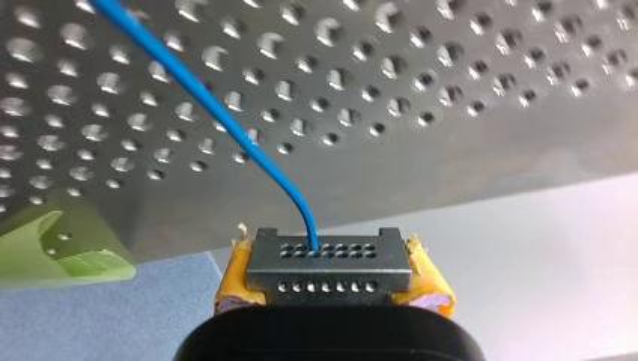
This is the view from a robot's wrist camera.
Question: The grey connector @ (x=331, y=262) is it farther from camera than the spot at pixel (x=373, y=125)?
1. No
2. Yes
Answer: 1. No

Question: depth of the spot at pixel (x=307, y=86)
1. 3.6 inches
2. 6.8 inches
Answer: 2. 6.8 inches

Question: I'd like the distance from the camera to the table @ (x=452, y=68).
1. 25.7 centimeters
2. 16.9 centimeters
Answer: 2. 16.9 centimeters

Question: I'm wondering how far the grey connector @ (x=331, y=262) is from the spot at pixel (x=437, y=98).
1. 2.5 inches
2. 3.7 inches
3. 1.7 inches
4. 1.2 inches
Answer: 2. 3.7 inches

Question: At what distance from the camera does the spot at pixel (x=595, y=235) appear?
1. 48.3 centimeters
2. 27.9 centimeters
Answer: 2. 27.9 centimeters

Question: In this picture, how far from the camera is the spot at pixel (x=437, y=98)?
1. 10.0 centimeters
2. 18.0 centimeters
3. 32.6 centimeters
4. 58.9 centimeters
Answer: 2. 18.0 centimeters

